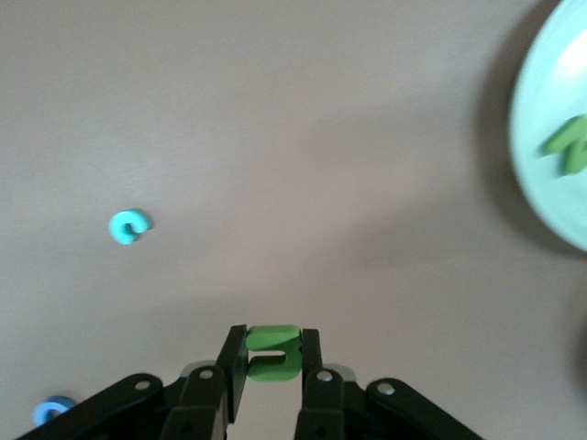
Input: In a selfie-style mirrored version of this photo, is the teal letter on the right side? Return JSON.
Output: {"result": "yes"}
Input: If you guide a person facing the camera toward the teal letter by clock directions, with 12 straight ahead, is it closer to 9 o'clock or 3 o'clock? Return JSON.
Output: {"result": "3 o'clock"}
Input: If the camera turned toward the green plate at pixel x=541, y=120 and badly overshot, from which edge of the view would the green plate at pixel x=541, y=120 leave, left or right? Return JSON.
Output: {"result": "left"}
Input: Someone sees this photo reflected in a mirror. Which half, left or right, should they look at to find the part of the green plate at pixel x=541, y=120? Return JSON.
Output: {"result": "left"}
